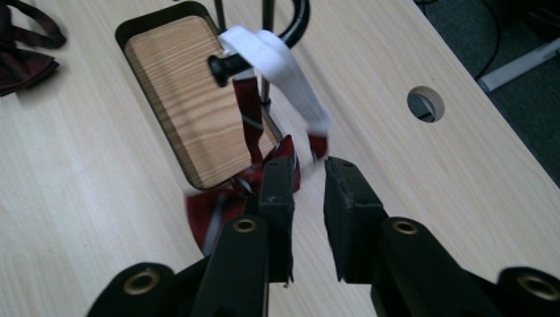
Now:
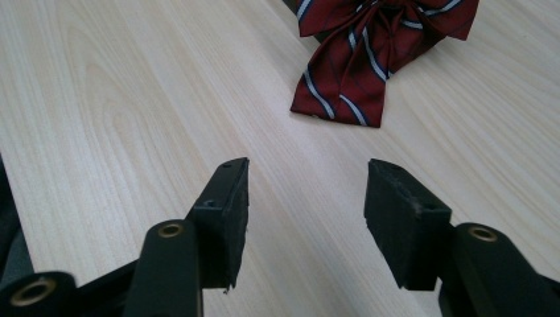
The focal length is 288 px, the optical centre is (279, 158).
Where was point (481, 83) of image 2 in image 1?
[314, 226]
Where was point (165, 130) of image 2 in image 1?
[56, 268]
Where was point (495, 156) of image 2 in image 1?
[306, 291]
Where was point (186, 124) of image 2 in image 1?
[74, 263]
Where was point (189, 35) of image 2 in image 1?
[85, 174]
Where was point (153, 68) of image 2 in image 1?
[51, 208]
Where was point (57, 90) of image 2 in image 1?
out of view
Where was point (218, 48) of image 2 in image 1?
[108, 189]
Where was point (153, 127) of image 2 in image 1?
[47, 266]
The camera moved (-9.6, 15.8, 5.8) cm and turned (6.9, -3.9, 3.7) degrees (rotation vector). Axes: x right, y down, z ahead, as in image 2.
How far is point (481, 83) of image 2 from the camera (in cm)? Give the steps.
Match in image 1: (314, 226)
Lens distortion: small
Corrected for the turn = (314, 226) rotated by (-6.9, 3.9, -3.7) degrees = (341, 262)
Shift in y = 262 - 83 = 179 px
Pixels from centre = 262 - 158 = 104 px
Depth = (focal length * move down - pixels from centre * move ahead) / shift = (288 * 15.8 - 104 * 5.8) / 179 = (4550.4 - 603.2) / 179 = 3947.2 / 179 = 22.1 cm
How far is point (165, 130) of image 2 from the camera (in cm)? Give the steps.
Match in image 1: (56, 268)
Lens distortion: small
Corrected for the turn = (56, 268) rotated by (-6.9, 3.9, -3.7) degrees = (83, 317)
Shift in y = 317 - 130 = 187 px
Pixels from centre = 317 - 158 = 159 px
Depth = (focal length * move down - pixels from centre * move ahead) / shift = (288 * 15.8 - 159 * 5.8) / 187 = (4550.4 - 922.2) / 187 = 3628.2 / 187 = 19.4 cm
